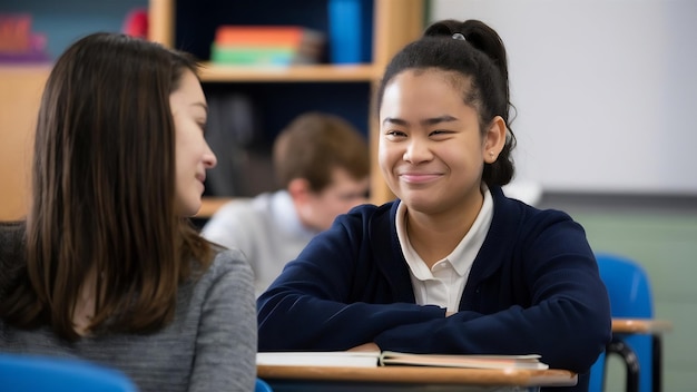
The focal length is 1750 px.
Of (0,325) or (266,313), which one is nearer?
(0,325)

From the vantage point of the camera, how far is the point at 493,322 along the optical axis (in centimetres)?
272

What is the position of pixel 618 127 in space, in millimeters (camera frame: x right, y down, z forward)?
(1024, -260, 6642)

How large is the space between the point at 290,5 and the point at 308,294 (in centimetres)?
449

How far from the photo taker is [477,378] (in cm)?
232

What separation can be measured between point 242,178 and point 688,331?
188 centimetres

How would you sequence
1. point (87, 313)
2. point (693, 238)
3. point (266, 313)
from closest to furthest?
point (87, 313) → point (266, 313) → point (693, 238)

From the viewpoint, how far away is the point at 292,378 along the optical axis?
245 cm

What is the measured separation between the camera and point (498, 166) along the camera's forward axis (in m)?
3.47

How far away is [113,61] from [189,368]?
45cm

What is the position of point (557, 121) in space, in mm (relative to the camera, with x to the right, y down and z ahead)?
(802, -284, 6725)

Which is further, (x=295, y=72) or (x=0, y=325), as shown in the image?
(x=295, y=72)

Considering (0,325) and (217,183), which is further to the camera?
(217,183)

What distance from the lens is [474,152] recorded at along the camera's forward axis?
3169mm

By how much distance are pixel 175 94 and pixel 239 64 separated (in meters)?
4.45

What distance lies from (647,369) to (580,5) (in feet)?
8.03

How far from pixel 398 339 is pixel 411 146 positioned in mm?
473

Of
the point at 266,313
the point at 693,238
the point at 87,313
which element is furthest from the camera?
the point at 693,238

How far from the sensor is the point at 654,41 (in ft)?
21.6

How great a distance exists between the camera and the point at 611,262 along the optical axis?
471cm

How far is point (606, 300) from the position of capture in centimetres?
286

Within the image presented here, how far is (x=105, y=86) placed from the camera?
8.10 ft

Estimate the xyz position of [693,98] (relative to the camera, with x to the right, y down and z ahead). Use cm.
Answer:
(129, -37, 657)
